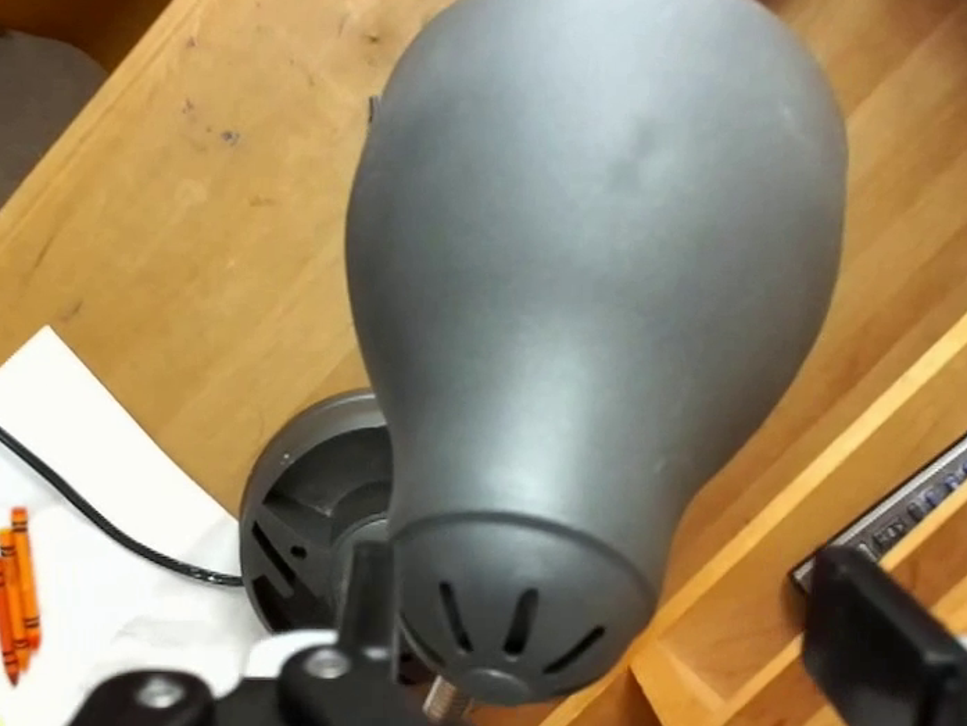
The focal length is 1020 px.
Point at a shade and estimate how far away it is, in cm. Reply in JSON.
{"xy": [598, 235], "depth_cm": 19.7}
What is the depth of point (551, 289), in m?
0.198
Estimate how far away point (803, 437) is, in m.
0.609
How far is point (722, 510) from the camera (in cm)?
61.9
